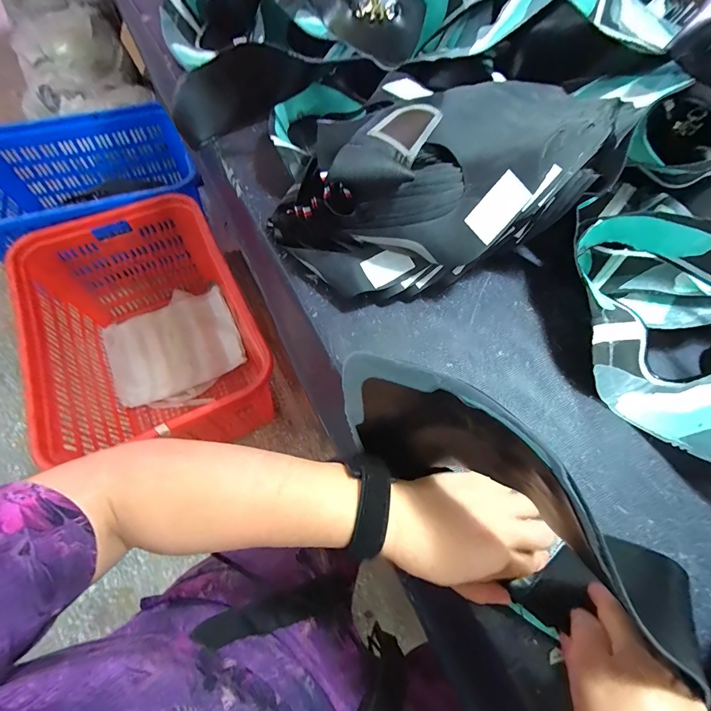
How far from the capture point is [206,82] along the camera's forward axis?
0.394m

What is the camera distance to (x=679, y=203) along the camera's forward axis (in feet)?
1.197

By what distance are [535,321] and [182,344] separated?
3.601 ft

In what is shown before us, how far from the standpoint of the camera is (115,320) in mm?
1226

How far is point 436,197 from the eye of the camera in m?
0.321

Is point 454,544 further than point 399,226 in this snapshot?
No

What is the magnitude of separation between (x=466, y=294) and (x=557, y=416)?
14.8cm

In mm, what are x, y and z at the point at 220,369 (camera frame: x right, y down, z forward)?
(-419, 43, 1099)

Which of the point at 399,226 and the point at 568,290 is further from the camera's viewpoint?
the point at 568,290

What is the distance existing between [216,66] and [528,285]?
0.412m

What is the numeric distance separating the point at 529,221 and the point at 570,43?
188mm

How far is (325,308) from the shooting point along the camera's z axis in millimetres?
366

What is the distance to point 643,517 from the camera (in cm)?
28.4

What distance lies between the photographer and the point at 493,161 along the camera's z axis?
0.308m

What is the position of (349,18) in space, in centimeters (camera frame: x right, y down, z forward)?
(-0.7, -39.3, 41.2)

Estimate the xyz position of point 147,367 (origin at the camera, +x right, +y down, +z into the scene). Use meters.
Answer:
(-0.667, 0.038, 1.136)

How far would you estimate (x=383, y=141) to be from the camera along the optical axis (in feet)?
0.989

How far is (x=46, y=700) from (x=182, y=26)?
2.867 feet

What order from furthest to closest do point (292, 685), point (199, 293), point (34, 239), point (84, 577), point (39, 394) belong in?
point (199, 293)
point (34, 239)
point (39, 394)
point (292, 685)
point (84, 577)

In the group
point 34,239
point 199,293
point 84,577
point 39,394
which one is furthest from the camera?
point 199,293

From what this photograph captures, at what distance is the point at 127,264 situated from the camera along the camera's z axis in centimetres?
111.3

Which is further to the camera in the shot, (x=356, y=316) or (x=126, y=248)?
(x=126, y=248)

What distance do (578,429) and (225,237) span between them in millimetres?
1373
